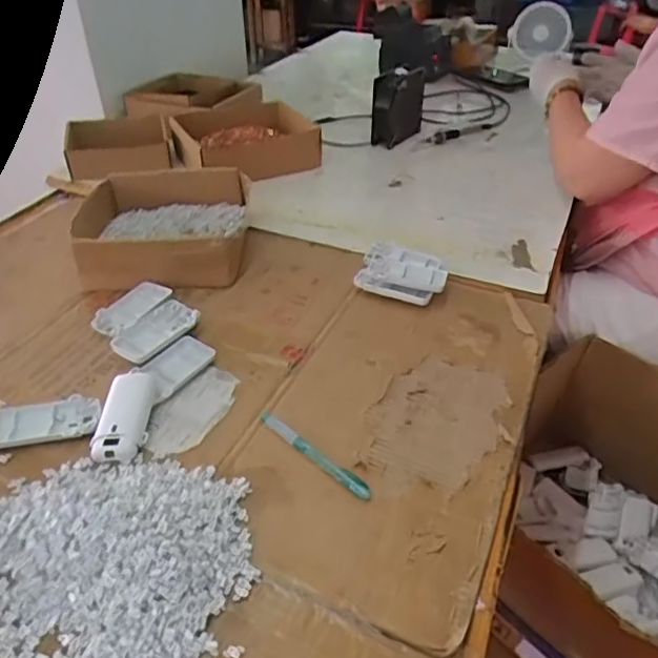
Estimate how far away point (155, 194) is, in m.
0.759
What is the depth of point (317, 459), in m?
0.529
